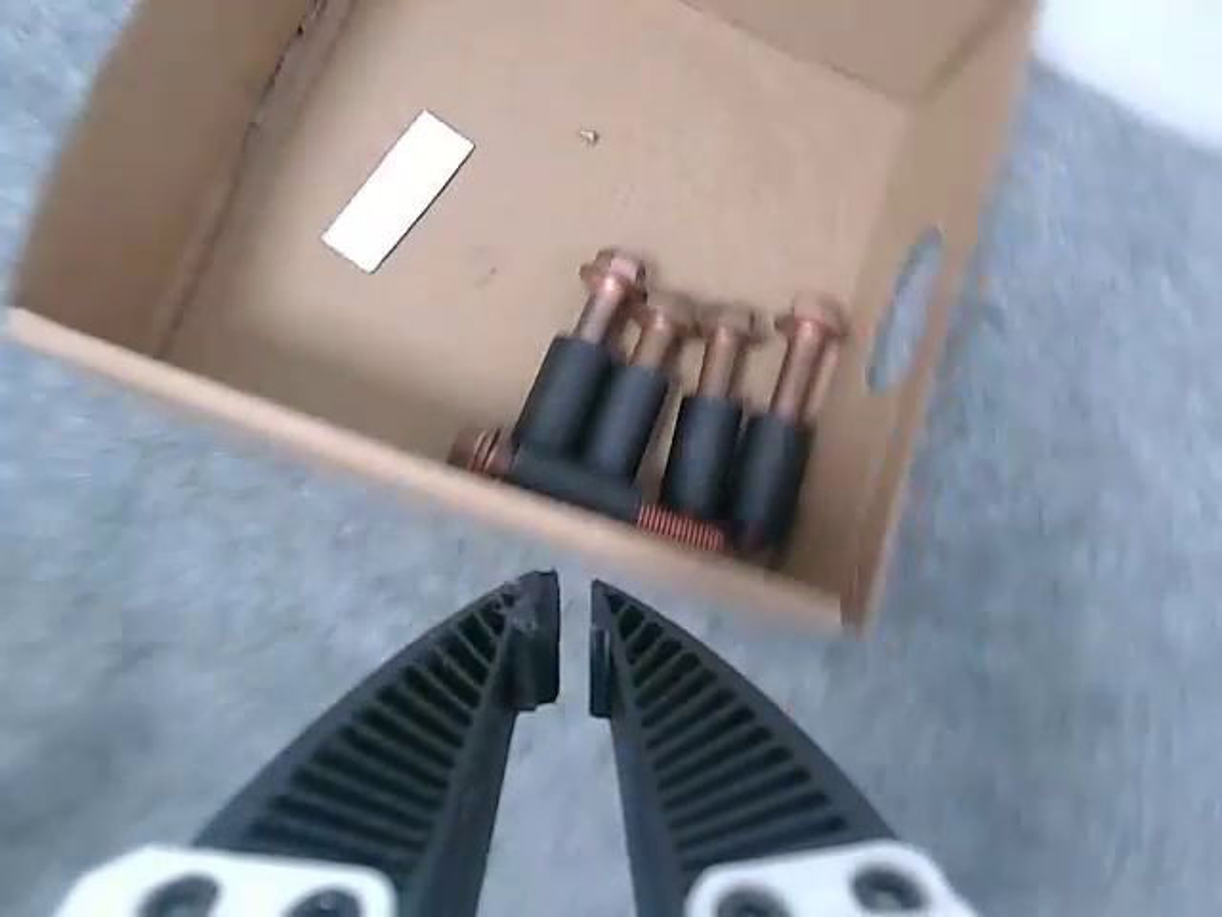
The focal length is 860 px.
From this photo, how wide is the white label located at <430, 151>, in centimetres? Just about 2 centimetres.
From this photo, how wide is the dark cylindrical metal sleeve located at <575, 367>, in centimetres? Just about 2 centimetres.
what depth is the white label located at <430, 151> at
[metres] Somewhere near 0.26 metres.
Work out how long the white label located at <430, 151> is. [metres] Estimated 0.05 metres.
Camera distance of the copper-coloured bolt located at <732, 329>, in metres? I'd say 0.25 metres.
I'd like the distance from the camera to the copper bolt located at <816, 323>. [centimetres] 26 centimetres.
